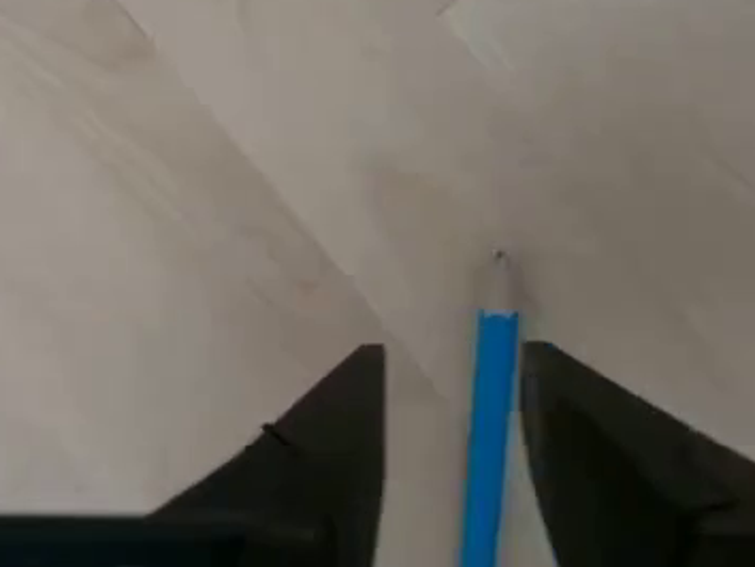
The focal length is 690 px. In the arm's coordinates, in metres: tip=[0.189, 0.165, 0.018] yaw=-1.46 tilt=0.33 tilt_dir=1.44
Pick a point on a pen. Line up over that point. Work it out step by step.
Pen: pixel (493, 423)
Where the gripper would land: (479, 318)
Offset right in the image ≈ 0.004 m
Offset up in the image ≈ -0.020 m
Image right, in the arm's axes = (cos(yaw), sin(yaw)) = (cos(-1.46), sin(-1.46)) = (0.111, -0.994)
Image up, in the arm's axes = (-sin(yaw), cos(yaw)) = (0.994, 0.111)
Move = offset right × image right + offset up × image up = 0.004 × (0.111, -0.994) + (-0.020) × (0.994, 0.111) = (-0.019, -0.006) m
Goal = tip + move = (0.189, 0.165) + (-0.019, -0.006) = (0.170, 0.159) m
Distance to move = √((-0.019)² + (-0.006)²) = 0.01992 m
Lined up to begin with (within 0.02 m)? 0.01992 < 0.02, so yes
